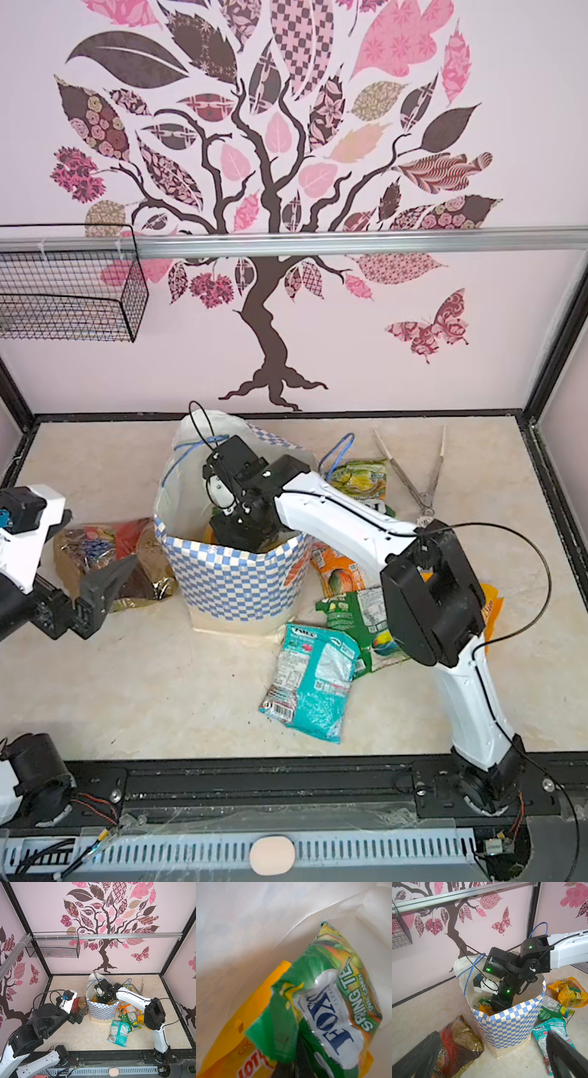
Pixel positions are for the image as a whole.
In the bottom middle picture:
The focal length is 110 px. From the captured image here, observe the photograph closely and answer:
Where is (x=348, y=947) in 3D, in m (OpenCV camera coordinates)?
(0.051, -0.028, 0.101)

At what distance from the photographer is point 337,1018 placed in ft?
0.283

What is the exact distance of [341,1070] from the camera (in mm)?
75

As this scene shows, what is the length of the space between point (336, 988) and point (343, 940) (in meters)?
0.043

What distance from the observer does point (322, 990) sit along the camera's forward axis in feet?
0.273

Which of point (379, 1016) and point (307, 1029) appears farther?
point (379, 1016)

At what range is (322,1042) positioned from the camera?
0.253ft

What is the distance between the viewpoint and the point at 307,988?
77 mm

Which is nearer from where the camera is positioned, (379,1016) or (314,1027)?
(314,1027)

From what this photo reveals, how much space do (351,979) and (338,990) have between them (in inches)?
0.61

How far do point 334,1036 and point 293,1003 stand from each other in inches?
1.44

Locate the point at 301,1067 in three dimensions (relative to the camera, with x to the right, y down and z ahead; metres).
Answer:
(0.004, 0.044, 0.061)

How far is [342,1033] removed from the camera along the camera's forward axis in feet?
0.272

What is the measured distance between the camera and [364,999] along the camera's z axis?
0.100 metres

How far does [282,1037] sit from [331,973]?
0.175 feet

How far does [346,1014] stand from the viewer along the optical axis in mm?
90

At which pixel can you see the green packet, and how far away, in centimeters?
(325, 1000), 8.5 centimeters

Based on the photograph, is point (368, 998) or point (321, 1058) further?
point (368, 998)
